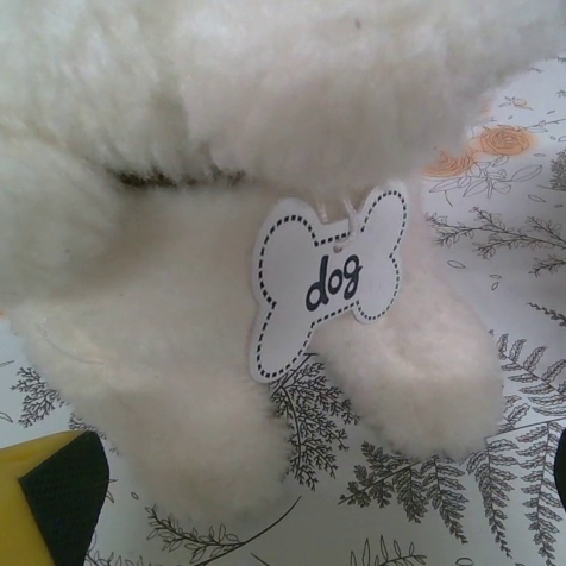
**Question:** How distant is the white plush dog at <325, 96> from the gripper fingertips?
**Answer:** 2.7 inches from the fingertips.

